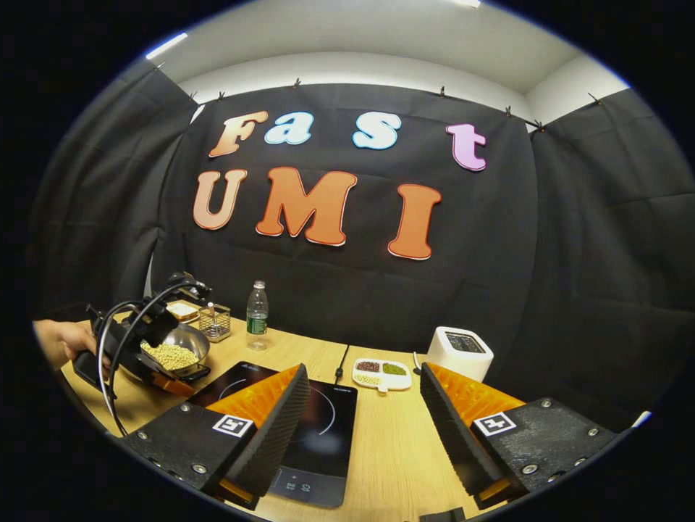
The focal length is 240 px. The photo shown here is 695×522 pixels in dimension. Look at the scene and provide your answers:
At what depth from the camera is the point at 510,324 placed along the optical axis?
69.2cm

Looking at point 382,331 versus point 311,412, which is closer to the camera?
point 311,412

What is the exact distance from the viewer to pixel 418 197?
2.372 ft

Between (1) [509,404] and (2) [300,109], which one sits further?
(2) [300,109]

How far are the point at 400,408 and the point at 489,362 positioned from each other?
0.214m

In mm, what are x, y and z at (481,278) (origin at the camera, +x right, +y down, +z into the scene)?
(465, 68, 708)

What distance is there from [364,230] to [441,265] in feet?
0.950

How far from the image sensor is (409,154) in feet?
2.379

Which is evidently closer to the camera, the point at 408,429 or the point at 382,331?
the point at 408,429

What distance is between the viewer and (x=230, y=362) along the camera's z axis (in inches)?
18.50

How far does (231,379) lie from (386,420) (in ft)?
1.013

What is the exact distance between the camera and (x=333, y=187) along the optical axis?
74.1 cm

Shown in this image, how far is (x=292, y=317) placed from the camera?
781 mm

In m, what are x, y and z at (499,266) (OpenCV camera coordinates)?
(0.537, 0.019, 0.699)

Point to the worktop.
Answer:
[391, 449]

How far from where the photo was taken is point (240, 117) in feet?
2.633

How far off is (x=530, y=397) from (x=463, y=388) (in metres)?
0.902

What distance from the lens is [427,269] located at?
73.0 centimetres
